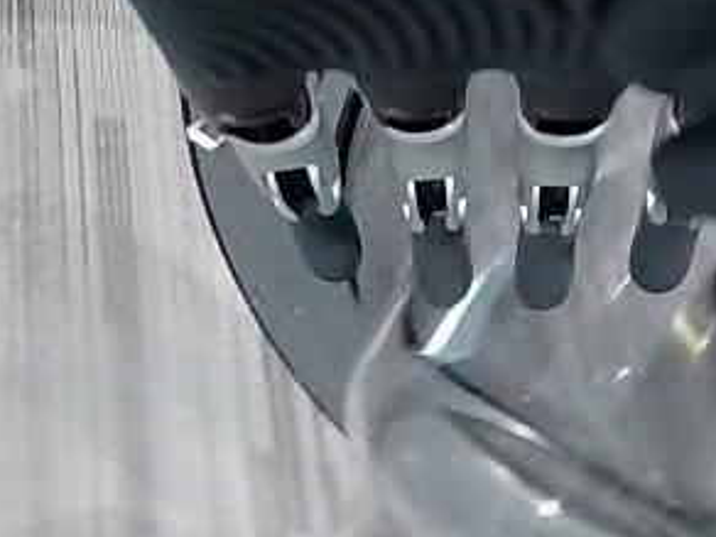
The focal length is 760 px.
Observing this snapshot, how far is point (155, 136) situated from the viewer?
30.79 inches

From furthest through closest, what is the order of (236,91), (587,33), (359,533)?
(359,533)
(236,91)
(587,33)

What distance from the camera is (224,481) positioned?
2.042ft

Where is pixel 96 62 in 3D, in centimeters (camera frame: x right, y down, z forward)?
(-23.2, -18.3, 80.8)

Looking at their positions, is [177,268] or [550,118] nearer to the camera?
[550,118]

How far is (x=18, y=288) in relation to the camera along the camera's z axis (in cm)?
67.6

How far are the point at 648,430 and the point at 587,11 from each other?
0.220m

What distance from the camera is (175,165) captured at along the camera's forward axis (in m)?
0.771

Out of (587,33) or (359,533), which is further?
(359,533)

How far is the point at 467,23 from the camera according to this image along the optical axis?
0.253ft

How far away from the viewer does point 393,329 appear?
26.0 centimetres

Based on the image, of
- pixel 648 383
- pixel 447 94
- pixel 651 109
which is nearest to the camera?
pixel 447 94

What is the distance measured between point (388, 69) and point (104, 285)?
64.1 centimetres

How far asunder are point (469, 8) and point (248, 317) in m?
0.642

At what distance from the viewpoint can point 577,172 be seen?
13.4cm

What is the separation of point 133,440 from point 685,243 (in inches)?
22.07

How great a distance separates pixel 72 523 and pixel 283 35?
1.896 feet

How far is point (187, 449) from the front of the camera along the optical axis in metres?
0.631

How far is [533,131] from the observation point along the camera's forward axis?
0.407 ft

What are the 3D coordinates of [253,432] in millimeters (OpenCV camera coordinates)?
(-85, 137, 650)

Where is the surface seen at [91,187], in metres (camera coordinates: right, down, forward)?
(-0.222, -0.064, 0.739)

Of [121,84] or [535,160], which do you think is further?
[121,84]

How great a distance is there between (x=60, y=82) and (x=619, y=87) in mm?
754
